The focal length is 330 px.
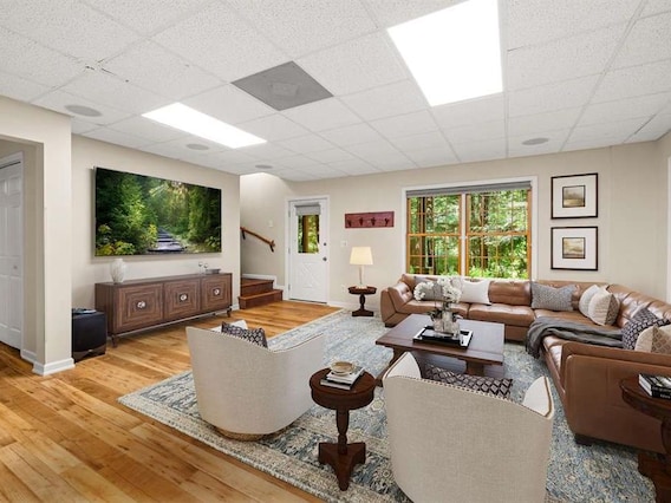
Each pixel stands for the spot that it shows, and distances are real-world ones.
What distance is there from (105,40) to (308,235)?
5233mm

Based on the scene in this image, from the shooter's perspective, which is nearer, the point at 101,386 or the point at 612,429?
the point at 612,429

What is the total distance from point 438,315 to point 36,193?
4.19 m

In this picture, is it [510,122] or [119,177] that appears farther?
[119,177]

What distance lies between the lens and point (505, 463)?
131cm

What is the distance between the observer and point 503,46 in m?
2.18

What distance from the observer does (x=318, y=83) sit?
8.80 ft

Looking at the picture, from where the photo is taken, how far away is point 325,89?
2.79 metres

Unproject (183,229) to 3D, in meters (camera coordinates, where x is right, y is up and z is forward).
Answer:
(-2.45, 0.35, 5.29)

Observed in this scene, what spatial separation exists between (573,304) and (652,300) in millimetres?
1215

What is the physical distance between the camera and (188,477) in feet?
6.00

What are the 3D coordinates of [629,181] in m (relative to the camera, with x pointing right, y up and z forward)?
(3.96, 0.95, 4.52)

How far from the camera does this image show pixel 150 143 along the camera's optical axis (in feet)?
14.2

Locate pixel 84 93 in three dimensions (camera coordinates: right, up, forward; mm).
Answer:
(-2188, 1373, 2848)

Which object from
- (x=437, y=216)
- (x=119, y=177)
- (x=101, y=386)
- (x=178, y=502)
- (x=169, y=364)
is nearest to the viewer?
(x=178, y=502)

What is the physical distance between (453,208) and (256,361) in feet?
15.5

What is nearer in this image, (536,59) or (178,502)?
(178,502)

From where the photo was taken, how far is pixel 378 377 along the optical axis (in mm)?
3106

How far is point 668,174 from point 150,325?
6720 mm

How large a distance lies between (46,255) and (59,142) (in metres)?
1.15

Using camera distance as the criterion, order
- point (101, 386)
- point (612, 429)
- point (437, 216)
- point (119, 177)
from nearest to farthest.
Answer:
point (612, 429) → point (101, 386) → point (119, 177) → point (437, 216)

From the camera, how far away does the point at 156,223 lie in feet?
16.0

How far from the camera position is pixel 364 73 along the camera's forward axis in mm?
2535
